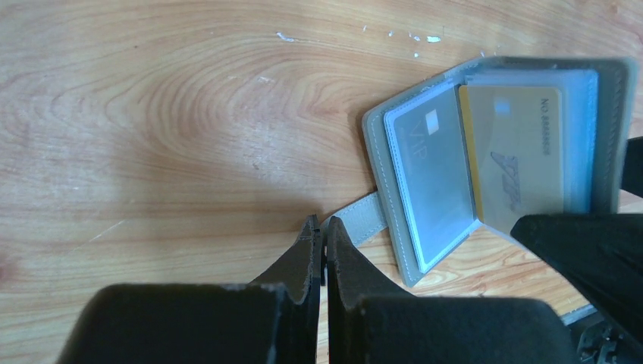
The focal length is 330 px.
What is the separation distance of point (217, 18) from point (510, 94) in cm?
12.5

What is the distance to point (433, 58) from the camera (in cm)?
16.6

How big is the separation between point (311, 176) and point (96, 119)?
0.268 ft

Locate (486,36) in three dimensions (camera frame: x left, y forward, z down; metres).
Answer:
(-0.088, 0.180, -0.083)

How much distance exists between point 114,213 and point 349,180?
0.317 ft

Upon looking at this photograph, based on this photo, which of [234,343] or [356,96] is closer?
[234,343]

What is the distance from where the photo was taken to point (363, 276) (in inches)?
3.27

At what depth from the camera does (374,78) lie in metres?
0.152

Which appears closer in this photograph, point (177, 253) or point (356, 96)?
point (177, 253)

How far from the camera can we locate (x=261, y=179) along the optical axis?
0.137 metres

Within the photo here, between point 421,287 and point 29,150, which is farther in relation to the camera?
point 421,287

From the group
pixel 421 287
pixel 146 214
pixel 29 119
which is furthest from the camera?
pixel 421 287

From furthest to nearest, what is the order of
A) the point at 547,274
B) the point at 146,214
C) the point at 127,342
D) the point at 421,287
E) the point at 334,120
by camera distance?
the point at 547,274, the point at 421,287, the point at 334,120, the point at 146,214, the point at 127,342

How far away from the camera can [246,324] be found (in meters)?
0.031

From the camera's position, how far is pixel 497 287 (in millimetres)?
244

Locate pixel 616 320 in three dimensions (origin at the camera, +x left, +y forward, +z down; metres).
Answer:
(-0.116, 0.131, 0.054)

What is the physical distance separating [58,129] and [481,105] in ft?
0.561

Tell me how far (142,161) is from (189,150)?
16 mm

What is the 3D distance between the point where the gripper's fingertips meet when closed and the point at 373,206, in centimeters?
3.0

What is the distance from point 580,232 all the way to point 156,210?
0.548 ft

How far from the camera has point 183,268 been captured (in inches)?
5.10

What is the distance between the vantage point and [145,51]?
0.352ft

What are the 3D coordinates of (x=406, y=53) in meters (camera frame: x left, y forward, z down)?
(-0.038, 0.157, -0.063)

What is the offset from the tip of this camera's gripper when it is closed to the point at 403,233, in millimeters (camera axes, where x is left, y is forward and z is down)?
(-41, 22, 8)

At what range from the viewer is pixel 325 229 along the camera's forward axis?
0.135 m

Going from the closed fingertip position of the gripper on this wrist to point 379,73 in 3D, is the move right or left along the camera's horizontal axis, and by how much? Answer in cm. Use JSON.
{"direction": "right", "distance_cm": 2.6}

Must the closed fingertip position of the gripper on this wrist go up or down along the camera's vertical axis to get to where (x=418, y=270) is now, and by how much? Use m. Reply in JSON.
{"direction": "down", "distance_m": 0.030}
